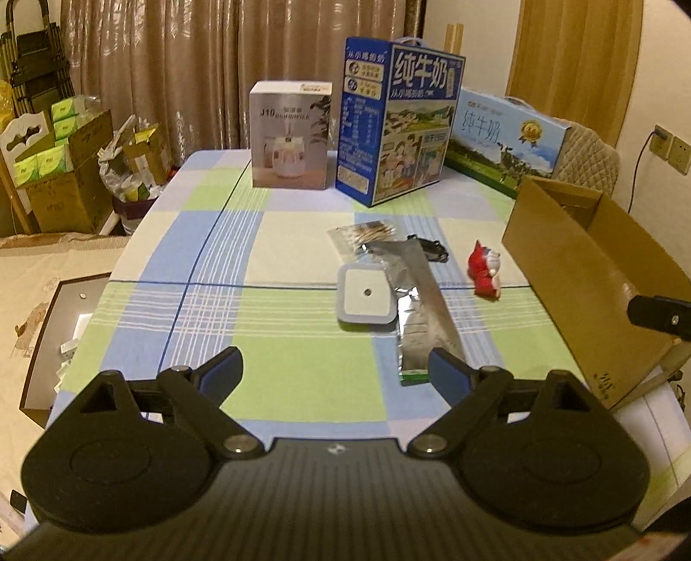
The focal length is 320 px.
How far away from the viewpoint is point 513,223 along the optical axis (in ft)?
1.51

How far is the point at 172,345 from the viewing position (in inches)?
12.01

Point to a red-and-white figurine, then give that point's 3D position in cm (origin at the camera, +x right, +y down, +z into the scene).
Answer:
(486, 272), at (19.5, -0.1, 38.6)

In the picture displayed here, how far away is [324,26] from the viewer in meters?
1.16

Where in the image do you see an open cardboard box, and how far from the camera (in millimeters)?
[579, 276], 313 millimeters

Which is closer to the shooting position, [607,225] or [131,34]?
[607,225]

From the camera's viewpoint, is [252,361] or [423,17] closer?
[252,361]

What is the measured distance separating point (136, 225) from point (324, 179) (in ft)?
2.74

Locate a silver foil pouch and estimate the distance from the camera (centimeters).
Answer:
[421, 302], 31.5 centimeters

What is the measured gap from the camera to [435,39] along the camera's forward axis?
1.02 metres

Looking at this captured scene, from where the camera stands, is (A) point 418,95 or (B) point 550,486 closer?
(B) point 550,486

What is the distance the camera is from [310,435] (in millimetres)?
250

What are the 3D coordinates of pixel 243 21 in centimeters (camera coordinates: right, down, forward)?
(-41.0, -111.2, 105.8)

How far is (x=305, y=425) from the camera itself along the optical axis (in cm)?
25.8

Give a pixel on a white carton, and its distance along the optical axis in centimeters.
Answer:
(292, 134), 50.0 centimeters

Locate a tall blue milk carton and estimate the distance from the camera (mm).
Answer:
[397, 121], 460 mm

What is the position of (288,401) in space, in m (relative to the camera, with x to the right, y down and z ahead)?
(-0.043, 0.117, 0.274)

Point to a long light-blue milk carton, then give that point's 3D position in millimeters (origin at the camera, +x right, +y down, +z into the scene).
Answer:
[508, 138], at (370, -289, 579)

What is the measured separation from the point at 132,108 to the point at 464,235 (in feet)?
5.52

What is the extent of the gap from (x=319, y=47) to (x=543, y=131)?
1.17 meters

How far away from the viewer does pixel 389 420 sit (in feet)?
0.87

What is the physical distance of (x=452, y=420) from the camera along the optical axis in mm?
68

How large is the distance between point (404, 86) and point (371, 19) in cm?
111.8
